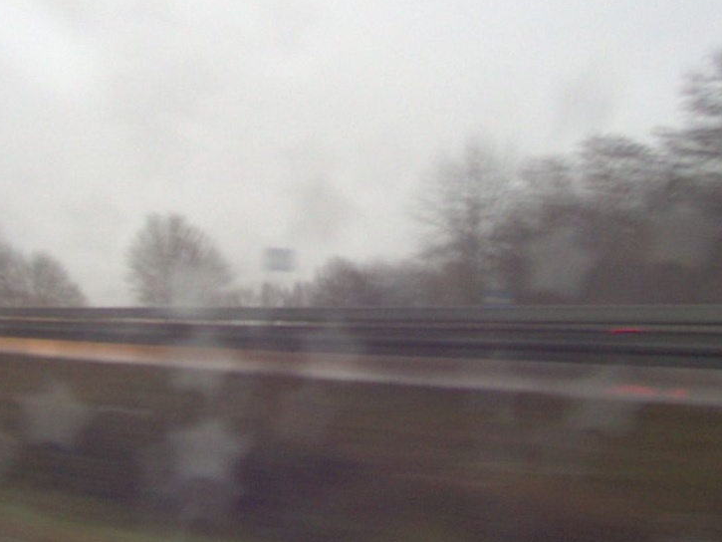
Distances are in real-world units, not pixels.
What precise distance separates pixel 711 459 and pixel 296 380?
15.9ft

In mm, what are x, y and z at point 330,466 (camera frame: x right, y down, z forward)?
(-284, 1723, 8926)

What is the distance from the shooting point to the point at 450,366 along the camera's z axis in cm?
1004

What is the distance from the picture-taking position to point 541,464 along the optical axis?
27.1 feet

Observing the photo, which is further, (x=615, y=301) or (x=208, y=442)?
(x=208, y=442)

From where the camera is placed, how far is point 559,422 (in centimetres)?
874

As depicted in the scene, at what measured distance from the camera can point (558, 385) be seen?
917 cm

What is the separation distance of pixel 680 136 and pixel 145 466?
40.5 m

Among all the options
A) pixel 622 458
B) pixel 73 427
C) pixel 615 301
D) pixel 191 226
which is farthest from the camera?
pixel 191 226

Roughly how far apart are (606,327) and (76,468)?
5.57 m

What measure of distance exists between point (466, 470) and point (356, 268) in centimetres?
5304

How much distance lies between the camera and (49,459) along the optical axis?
10566 mm

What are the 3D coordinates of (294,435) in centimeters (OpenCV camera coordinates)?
(-67, 158, 970)

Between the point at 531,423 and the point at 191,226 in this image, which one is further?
the point at 191,226

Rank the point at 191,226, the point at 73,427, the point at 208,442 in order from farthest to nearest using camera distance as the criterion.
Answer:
the point at 191,226 → the point at 73,427 → the point at 208,442

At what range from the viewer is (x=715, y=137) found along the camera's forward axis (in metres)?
44.1

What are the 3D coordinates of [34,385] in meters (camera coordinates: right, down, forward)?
(-4.59, 1.55, 13.51)

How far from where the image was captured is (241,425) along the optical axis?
10343 mm

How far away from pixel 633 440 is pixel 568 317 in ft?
5.15

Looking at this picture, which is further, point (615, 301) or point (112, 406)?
point (112, 406)

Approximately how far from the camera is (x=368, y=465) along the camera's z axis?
29.0ft

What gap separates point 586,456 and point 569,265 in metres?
1.92

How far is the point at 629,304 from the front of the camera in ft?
29.2
